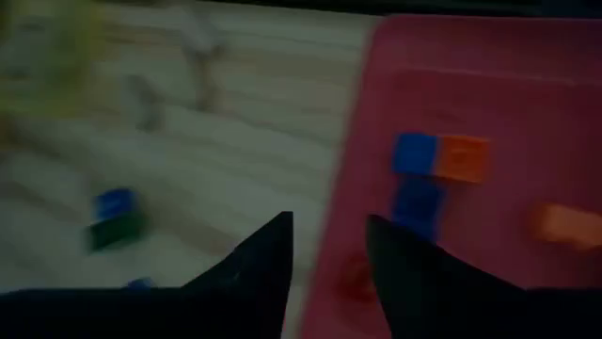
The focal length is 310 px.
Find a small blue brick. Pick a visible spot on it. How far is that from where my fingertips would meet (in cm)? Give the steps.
Where the fingertips would meet: at (333, 223), depth ≈ 10.9 cm
Small blue brick: at (417, 145), depth ≈ 23.9 cm
Ahead = object depth - fingertip depth = 23.9 - 10.9 = 13.0 cm
Right of the fingertips ≈ 7.8 cm
Down from the fingertips ≈ -3.8 cm
Distance = √(ahead² + right² + down²) = √(13.0² + 7.8² + (-3.8)²) = 15.6 cm
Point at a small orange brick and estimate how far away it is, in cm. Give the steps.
Location: (463, 151)
Edge pixels: (458, 179), (464, 137)
Span in pixels = √((464 - 458)² + (179 - 137)²) = 42 px
Real span ≈ 3.2 cm
Distance from the camera = focal length × real span / span in pixels = 310 × 3.2 / 42 = 23.6 cm
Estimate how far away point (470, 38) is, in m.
0.214
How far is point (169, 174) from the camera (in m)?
0.351
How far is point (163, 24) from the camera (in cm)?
38.1
